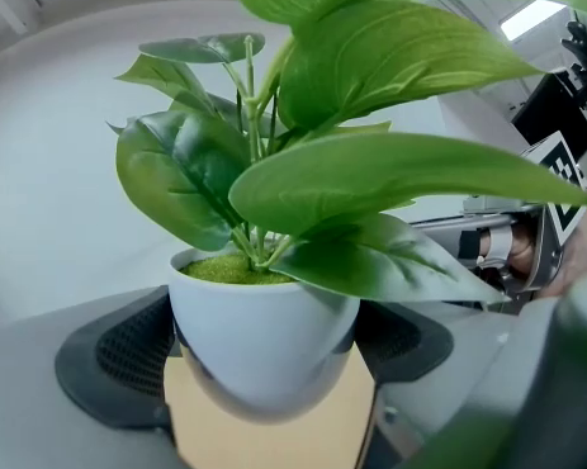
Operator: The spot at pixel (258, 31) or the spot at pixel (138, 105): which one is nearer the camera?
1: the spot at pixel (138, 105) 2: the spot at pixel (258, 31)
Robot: 1
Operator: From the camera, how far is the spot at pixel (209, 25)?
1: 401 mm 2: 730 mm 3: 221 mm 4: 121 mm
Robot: 2
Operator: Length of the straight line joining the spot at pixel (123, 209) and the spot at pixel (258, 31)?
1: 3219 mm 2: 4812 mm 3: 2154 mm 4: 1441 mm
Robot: 4
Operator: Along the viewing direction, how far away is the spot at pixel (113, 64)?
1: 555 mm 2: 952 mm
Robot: 1
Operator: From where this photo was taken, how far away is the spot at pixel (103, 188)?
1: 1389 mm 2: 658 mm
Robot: 2
